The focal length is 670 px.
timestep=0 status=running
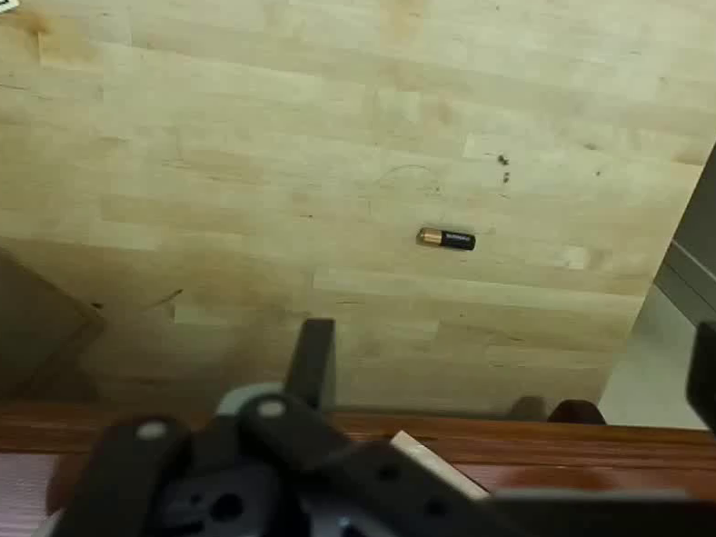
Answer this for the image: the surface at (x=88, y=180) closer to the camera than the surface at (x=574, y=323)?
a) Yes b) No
a) Yes
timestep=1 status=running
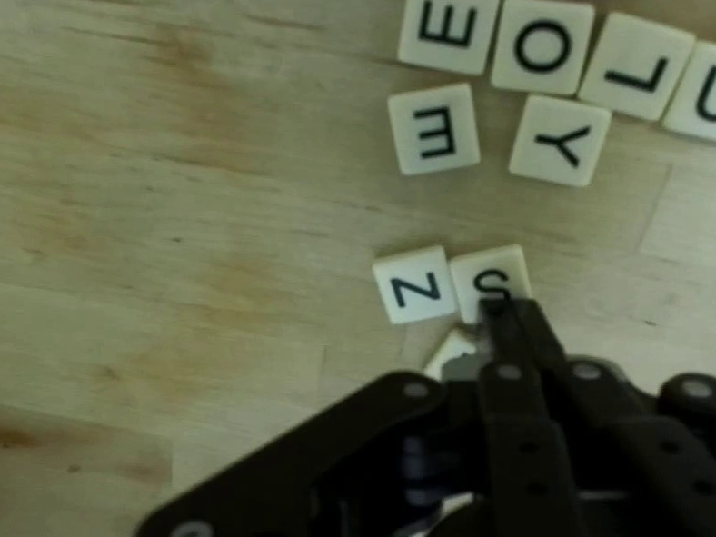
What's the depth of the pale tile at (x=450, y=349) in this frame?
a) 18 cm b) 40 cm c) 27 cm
a) 18 cm
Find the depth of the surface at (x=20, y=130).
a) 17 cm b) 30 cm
a) 17 cm
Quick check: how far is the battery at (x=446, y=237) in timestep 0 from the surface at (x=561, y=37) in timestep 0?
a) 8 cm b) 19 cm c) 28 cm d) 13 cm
b) 19 cm
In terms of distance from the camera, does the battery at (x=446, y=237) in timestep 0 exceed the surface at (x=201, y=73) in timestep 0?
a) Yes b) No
a) Yes
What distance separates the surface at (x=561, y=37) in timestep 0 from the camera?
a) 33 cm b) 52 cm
b) 52 cm
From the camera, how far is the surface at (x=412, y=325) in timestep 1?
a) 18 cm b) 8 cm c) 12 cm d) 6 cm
a) 18 cm
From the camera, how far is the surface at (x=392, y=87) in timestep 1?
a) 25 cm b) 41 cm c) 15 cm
c) 15 cm
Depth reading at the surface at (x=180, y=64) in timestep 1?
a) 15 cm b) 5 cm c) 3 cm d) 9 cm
a) 15 cm
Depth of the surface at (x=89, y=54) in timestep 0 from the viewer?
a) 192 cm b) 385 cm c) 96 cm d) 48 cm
d) 48 cm
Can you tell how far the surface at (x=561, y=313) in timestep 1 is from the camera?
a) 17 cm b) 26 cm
a) 17 cm
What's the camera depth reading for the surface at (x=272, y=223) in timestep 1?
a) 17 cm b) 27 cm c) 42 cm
a) 17 cm
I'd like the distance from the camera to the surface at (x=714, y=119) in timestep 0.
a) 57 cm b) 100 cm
a) 57 cm
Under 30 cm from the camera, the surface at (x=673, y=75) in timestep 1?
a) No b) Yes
b) Yes
